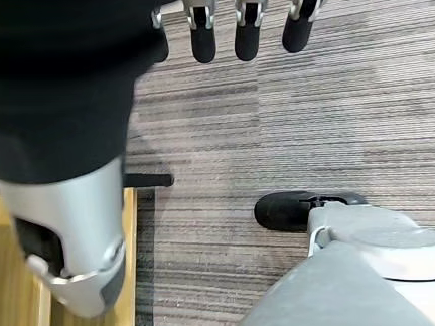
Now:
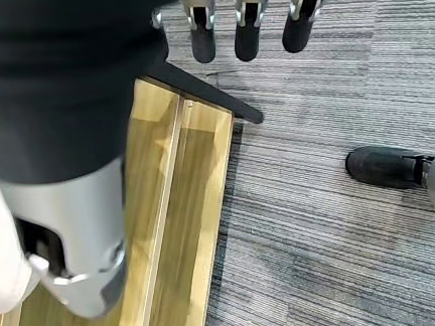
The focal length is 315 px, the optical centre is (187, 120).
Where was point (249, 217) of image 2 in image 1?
[173, 289]
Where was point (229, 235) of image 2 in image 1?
[154, 314]
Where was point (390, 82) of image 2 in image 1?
[279, 129]
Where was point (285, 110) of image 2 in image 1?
[193, 168]
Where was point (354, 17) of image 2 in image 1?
[239, 73]
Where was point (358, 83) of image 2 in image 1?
[253, 133]
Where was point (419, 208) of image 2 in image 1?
hidden
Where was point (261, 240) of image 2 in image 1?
[188, 313]
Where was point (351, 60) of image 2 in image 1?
[244, 113]
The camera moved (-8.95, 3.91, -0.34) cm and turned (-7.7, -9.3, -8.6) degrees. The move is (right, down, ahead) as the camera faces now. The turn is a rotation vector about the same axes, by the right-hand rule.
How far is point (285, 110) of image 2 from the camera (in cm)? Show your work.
Match in image 1: (193, 168)
Lens distortion: small
Corrected for the turn = (193, 168) rotated by (7.7, 9.3, 8.6) degrees = (240, 130)
Disparity in x = 240 - 285 = -45 px
Pixels from centre = 240 - 187 = 53 px
Depth = (focal length × move right - pixels from centre × move ahead) / disparity = (315 × (-8.95) - 53 × (-0.34)) / (-45) = (-2819.25 - (-18.02)) / (-45) = -2801.23 / (-45) = 62.2 cm
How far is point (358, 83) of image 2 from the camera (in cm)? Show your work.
Match in image 1: (253, 133)
Lens distortion: small
Corrected for the turn = (253, 133) rotated by (7.7, 9.3, 8.6) degrees = (309, 104)
Disparity in x = 309 - 358 = -49 px
Pixels from centre = 309 - 187 = 122 px
Depth = (focal length × move right - pixels from centre × move ahead) / disparity = (315 × (-8.95) - 122 × (-0.34)) / (-49) = (-2819.25 - (-41.48)) / (-49) = -2777.77 / (-49) = 56.7 cm
